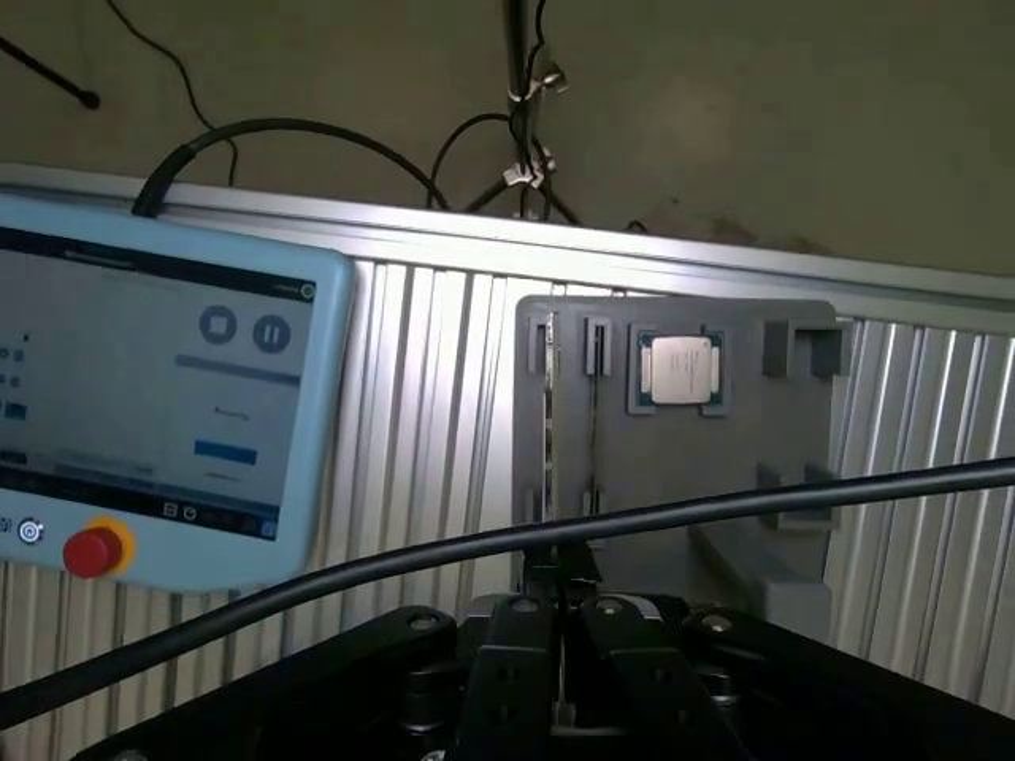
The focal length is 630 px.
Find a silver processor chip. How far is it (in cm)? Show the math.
Pixel: (677, 363)
Opposite edges: (641, 370), (719, 370)
Apparent size = 719 − 641 = 78 px
True size ≈ 4.9 cm
Distance = focal length × true size ÷ apparent size = 630 × 4.9 ÷ 78 = 39.6 cm
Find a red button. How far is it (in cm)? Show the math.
Pixel: (92, 550)
Opposite edges: (85, 530), (100, 576)
Apparent size = √((100 − 85)² + (576 − 530)²) = 48 px
True size ≈ 2.9 cm
Distance = focal length × true size ÷ apparent size = 630 × 2.9 ÷ 48 = 38.1 cm
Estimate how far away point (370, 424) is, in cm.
42.4
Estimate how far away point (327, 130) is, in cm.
48.2
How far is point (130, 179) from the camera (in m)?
0.412
